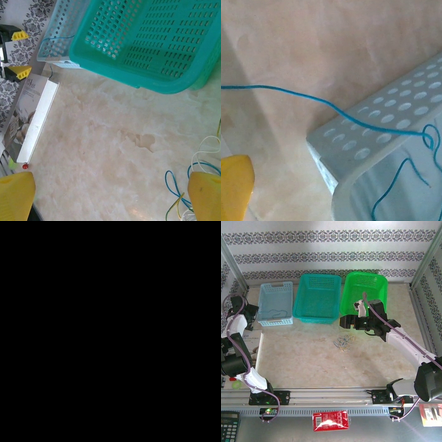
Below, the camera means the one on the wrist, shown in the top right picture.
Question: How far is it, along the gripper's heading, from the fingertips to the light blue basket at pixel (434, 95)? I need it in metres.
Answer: 0.07 metres

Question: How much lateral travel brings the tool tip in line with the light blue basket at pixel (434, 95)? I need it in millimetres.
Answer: Right: 45 millimetres

